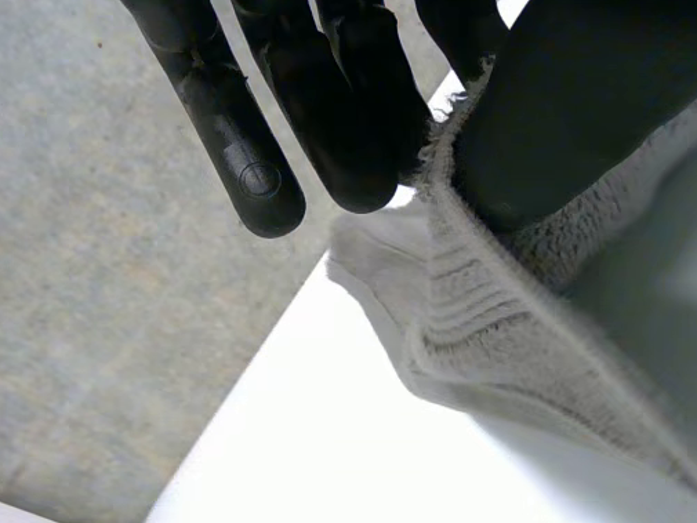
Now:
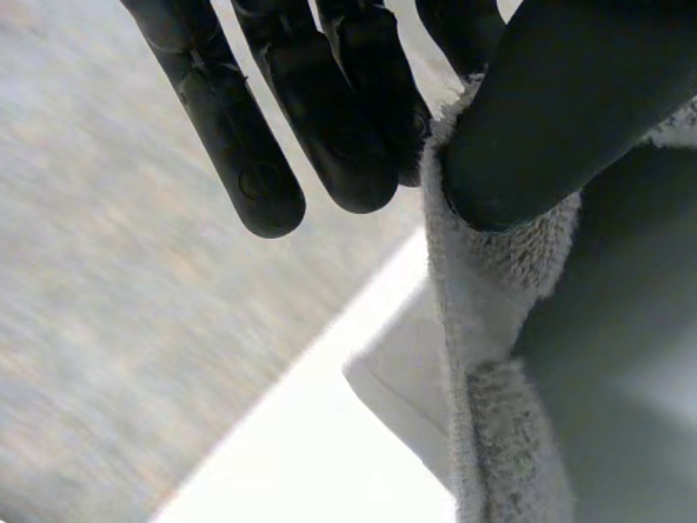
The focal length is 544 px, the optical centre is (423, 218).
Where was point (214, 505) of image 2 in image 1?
[207, 472]
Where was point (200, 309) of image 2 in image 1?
[169, 311]
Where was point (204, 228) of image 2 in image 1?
[159, 240]
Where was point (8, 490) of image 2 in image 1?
[31, 488]
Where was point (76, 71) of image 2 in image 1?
[14, 119]
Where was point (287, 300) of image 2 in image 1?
[245, 291]
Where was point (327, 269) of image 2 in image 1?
[277, 259]
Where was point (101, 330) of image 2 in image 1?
[84, 343]
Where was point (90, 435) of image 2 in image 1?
[92, 432]
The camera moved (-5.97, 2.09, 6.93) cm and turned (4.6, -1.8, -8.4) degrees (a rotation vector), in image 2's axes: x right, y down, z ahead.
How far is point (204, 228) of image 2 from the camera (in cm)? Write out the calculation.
Same point in image 1: (159, 240)
Lens distortion: small
With the camera's turn undone = (159, 240) rotated by (-4.6, 1.8, 8.4) degrees = (175, 246)
Parallax in x = 175 - 204 = -29 px
Pixels from centre = 175 - 423 = -248 px
Depth = (focal length × move right - pixels from centre × move ahead) / parallax = (544 × (-5.97) - (-248) × 6.93) / (-29) = (-3247.68 - (-1718.64)) / (-29) = -1529.04 / (-29) = 52.7 cm
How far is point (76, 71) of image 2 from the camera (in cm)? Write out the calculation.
Same point in image 1: (14, 119)
Lens distortion: small
With the camera's turn undone = (14, 119) rotated by (-4.6, 1.8, 8.4) degrees = (61, 110)
Parallax in y = 110 - 71 = 39 px
Pixels from centre = 110 - 218 = -108 px
Depth = (focal length × move down - pixels from centre × move ahead) / parallax = (544 × 2.09 - (-108) × 6.93) / 39 = (1136.96 - (-748.44)) / 39 = 1885.4 / 39 = 48.3 cm
